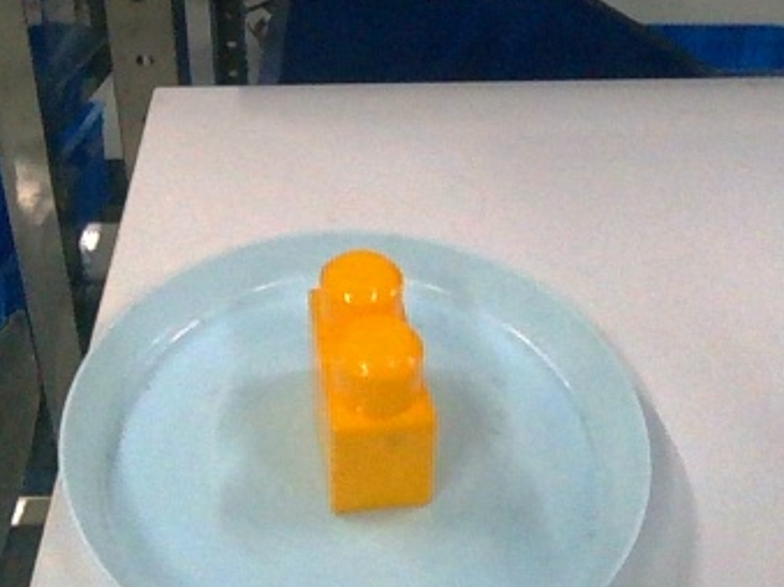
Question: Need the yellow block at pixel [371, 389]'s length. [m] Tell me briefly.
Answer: The span of the yellow block at pixel [371, 389] along its longest direction is 0.077 m.

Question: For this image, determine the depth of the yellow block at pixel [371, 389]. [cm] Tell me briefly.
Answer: In this image, the depth of the yellow block at pixel [371, 389] is roughly 25.4 cm.

